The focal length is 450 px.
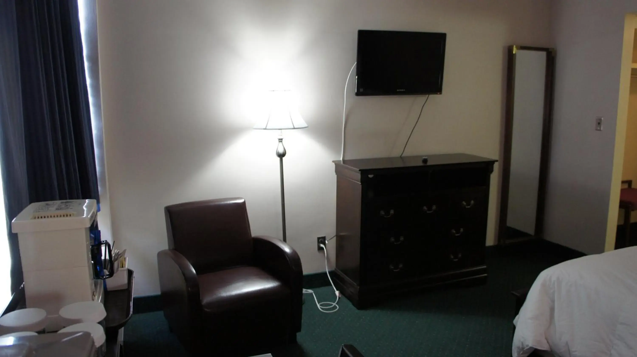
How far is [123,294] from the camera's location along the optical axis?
2082 millimetres

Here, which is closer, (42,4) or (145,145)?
(42,4)

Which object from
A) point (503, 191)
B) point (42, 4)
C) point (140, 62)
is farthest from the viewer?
point (503, 191)

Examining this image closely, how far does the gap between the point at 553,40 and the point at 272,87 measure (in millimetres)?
2543

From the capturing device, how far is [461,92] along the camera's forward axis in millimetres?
3592

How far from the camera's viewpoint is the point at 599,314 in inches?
71.8

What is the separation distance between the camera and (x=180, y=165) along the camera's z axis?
2.91 metres

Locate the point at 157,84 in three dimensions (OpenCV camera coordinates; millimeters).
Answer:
(-1003, -584, 2783)

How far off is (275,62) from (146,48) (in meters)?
0.81

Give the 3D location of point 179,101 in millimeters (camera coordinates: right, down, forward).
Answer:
(-887, -487, 2846)

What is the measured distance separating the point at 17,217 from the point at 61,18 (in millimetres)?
1084

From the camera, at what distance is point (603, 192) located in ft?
11.6

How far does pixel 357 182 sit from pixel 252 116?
83 centimetres

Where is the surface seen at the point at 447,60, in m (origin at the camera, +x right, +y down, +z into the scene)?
(1.01, -0.93, 3.50)

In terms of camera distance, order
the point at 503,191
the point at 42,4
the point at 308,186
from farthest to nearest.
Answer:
the point at 503,191, the point at 308,186, the point at 42,4

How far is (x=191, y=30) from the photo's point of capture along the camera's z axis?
2803 millimetres

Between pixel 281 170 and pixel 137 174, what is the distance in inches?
35.9

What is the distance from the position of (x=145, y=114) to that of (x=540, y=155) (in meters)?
3.23

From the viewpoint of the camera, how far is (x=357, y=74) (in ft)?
10.3

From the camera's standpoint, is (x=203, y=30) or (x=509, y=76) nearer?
(x=203, y=30)

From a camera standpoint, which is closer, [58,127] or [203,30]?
[58,127]

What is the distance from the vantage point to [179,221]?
8.61 ft

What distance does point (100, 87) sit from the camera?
8.67 feet
